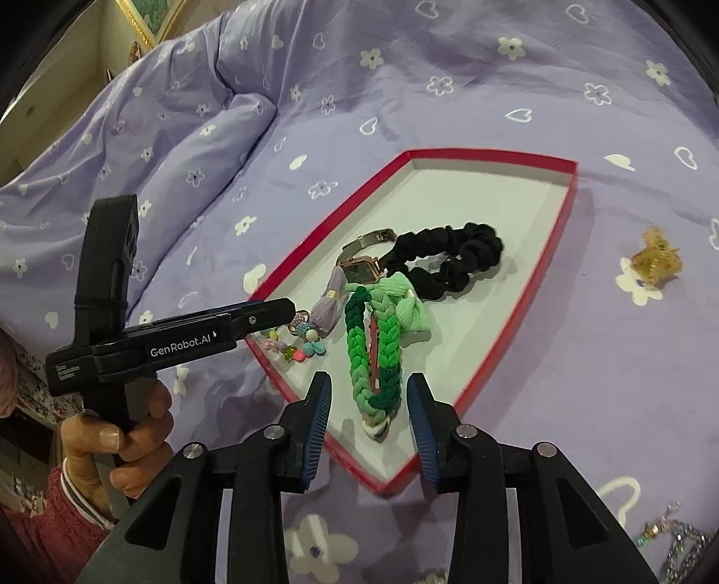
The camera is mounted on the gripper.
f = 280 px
I'd like to know which is nearer the camera: the rose-gold watch at pixel (x=360, y=265) or the folded quilt ridge at pixel (x=180, y=148).
=> rose-gold watch
I'd like to know which is nearer the camera: the red-rimmed white tray at pixel (x=517, y=216) or the surface at (x=596, y=331).
=> surface at (x=596, y=331)
I'd like to know which is nearer the camera: the black scrunchie at pixel (x=450, y=261) or the surface at (x=437, y=148).
=> black scrunchie at pixel (x=450, y=261)
I'd like to know which is nearer the camera: the surface at (x=566, y=332) or the surface at (x=366, y=195).
=> surface at (x=566, y=332)
I'd like to know which is nearer the camera: the surface at (x=413, y=349) or the surface at (x=536, y=392).
=> surface at (x=536, y=392)
If I'm looking through this camera, how far away is the surface at (x=558, y=115) in millimetres? A rough figure will do. Digits only.
=> 215
Say how far the red-rimmed white tray at pixel (x=517, y=216) is from the surface at (x=596, y=331). Report lengths in millimetres. A rough figure will do. Digits only.
=> 119
